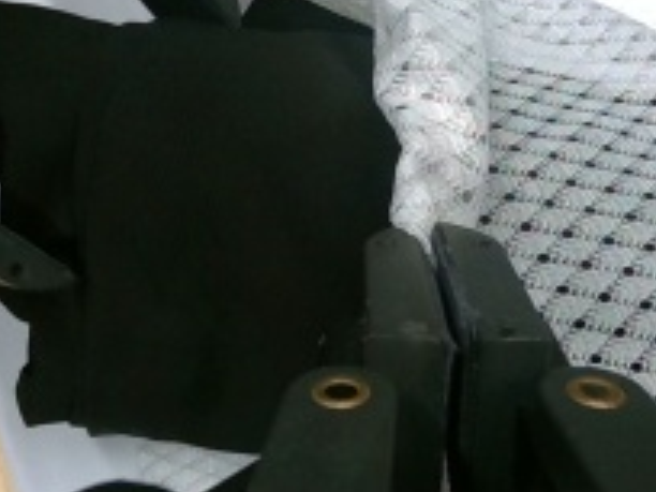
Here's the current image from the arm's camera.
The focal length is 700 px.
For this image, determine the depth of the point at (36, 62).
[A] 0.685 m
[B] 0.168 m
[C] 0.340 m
B
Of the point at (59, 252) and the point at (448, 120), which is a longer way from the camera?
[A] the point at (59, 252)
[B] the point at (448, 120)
A
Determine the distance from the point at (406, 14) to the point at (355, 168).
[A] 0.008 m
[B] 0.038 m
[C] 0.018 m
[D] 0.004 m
B
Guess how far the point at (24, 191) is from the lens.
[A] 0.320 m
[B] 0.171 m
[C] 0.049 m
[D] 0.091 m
B
